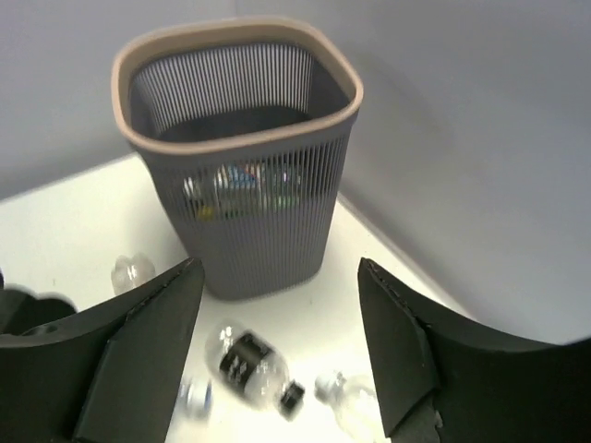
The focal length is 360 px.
Please report the distance between the lens and the point at (x=552, y=30). 32 cm.
I want to know how far the point at (x=40, y=168) is from the camera. 74 cm.
How far away does the point at (x=446, y=52) sit from the point where this was shot? 41 cm.
Quick one: depth of the point at (x=500, y=229)? 45 cm.
Is the point at (x=438, y=425) nearer the camera than the point at (x=209, y=61) is? Yes.
Camera distance of the point at (x=72, y=243)? 62 cm.
